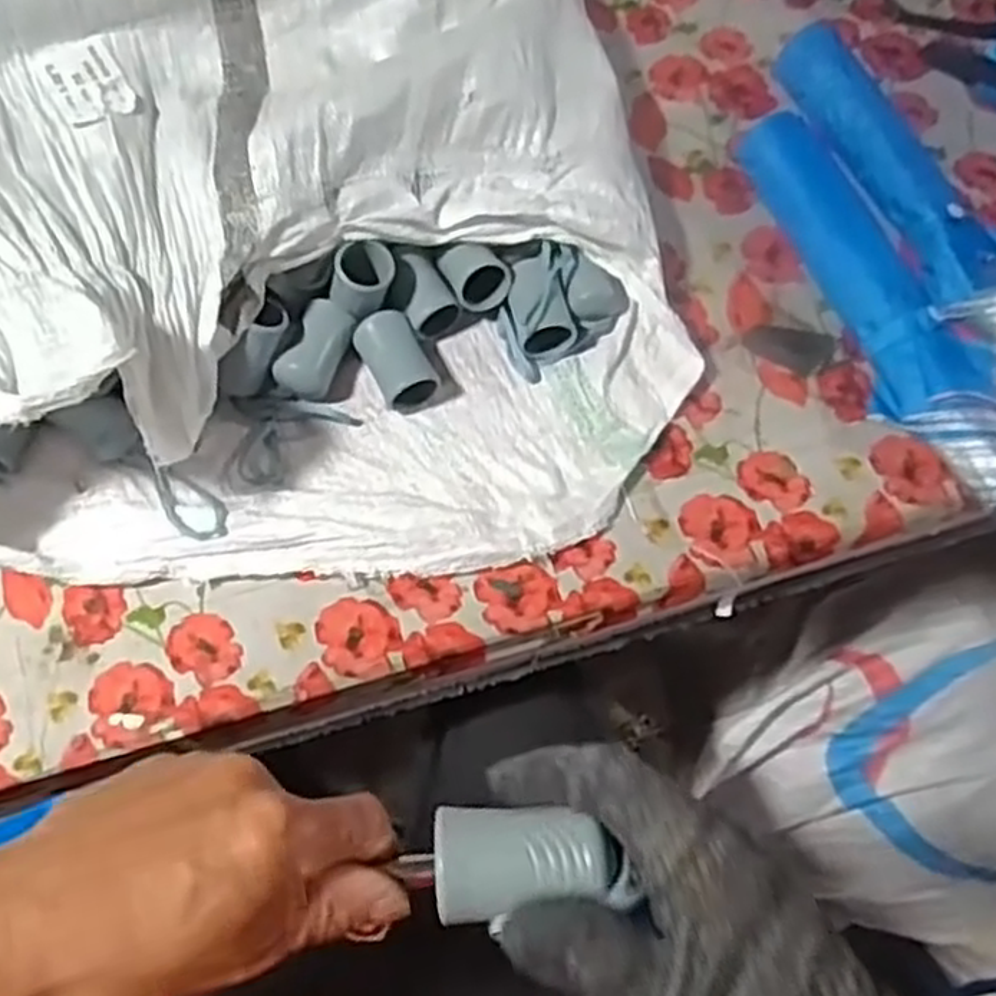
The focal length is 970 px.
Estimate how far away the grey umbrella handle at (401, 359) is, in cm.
62.9
